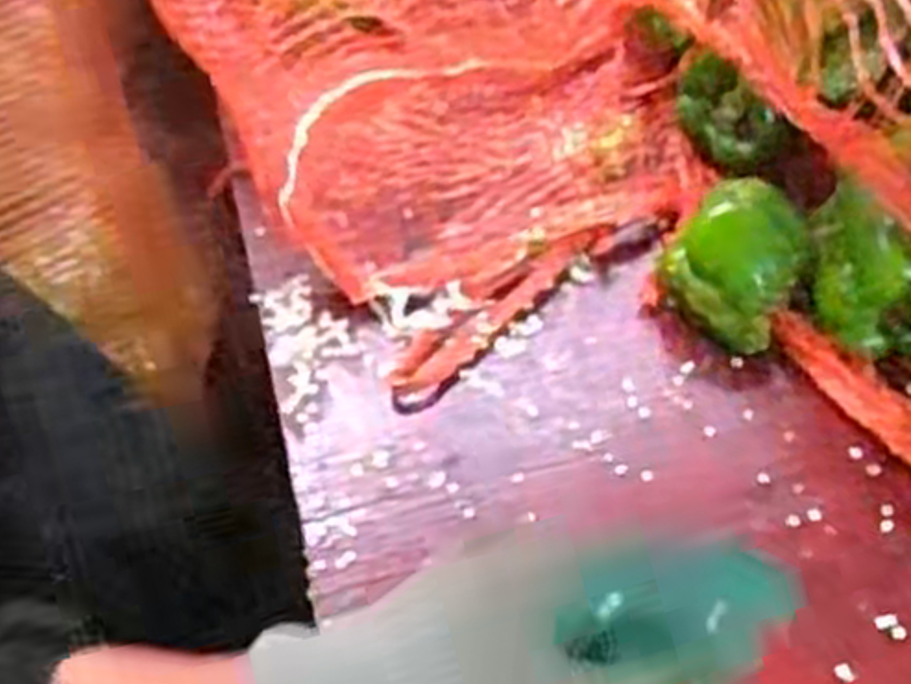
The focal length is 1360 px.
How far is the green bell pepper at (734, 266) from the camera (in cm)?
59.1
